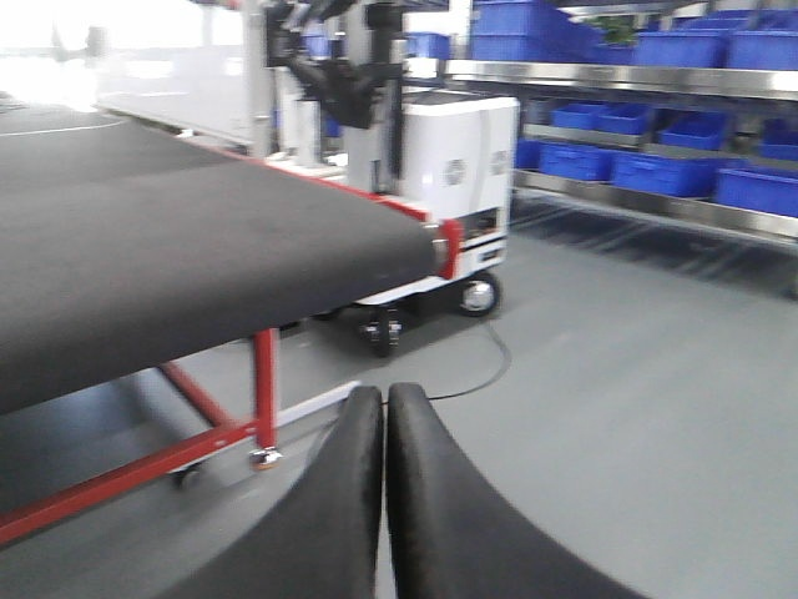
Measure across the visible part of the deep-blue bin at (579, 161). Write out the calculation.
Real span ≈ 37.9 cm
Edges: (540, 155), (611, 167)
Span in the image = √((611 - 540)² + (167 - 155)²) = 72 px
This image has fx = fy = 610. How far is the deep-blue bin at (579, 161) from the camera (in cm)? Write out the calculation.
Depth = focal length × real span / span in the image = 610 × 37.9 / 72 = 321.1 cm
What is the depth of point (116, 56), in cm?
200.3
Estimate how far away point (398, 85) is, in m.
1.95
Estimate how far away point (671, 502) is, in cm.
145.8
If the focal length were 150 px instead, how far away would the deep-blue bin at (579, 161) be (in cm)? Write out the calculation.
Depth = focal length × real span / span in the image = 150 × 37.9 / 72 = 79.0 cm
